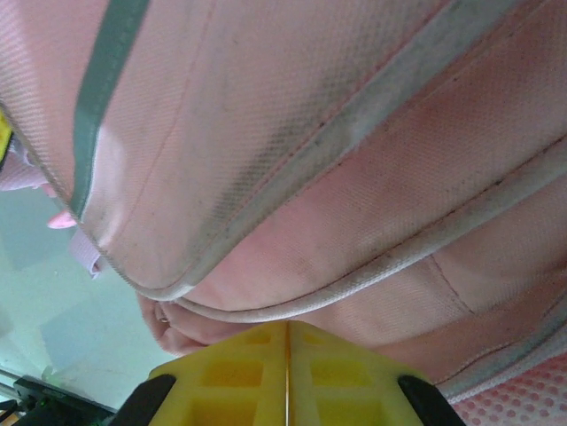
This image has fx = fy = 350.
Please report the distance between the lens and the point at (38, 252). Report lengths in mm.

337 mm

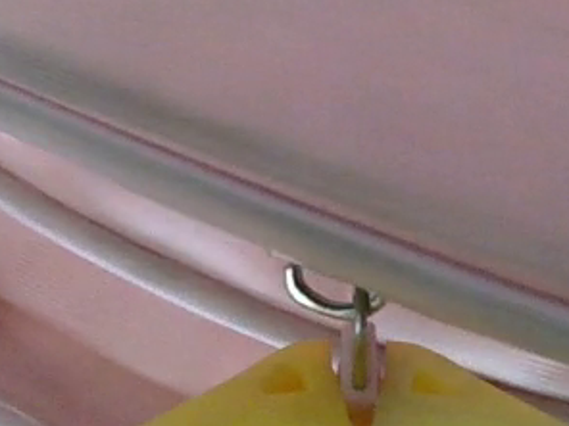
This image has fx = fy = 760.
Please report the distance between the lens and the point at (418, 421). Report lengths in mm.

75 mm

